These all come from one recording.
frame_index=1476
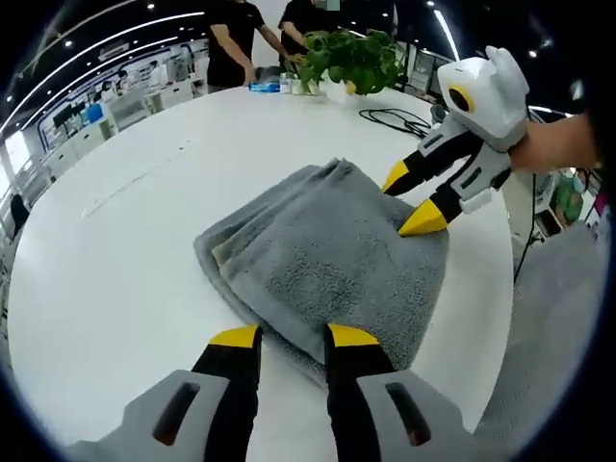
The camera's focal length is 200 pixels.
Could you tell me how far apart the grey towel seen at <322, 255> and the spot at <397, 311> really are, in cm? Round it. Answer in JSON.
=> {"estimate_cm": 7}
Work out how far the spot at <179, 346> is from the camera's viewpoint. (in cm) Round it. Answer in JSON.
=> {"estimate_cm": 12}
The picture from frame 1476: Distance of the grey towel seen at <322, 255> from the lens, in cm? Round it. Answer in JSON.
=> {"estimate_cm": 15}
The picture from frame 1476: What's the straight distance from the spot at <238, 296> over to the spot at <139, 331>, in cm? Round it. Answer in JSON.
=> {"estimate_cm": 11}
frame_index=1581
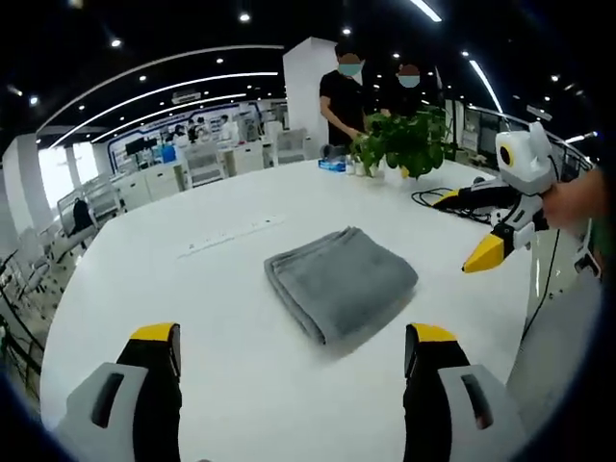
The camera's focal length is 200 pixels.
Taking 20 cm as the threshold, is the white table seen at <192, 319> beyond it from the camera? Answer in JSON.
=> {"estimate": true}
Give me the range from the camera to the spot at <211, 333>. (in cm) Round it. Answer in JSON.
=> {"estimate_cm": 24}
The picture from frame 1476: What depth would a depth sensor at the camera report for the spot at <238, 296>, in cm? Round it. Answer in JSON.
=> {"estimate_cm": 13}
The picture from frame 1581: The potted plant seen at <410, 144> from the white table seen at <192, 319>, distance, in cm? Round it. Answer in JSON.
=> {"estimate_cm": 75}
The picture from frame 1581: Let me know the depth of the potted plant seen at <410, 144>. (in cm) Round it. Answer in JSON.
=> {"estimate_cm": 57}
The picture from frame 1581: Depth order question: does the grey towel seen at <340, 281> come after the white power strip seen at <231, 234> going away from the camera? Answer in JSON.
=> {"estimate": false}
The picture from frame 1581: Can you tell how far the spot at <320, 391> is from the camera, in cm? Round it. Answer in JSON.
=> {"estimate_cm": 17}
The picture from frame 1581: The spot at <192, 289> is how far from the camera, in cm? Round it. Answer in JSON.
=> {"estimate_cm": 32}
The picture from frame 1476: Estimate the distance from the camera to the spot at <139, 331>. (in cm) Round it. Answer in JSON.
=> {"estimate_cm": 12}
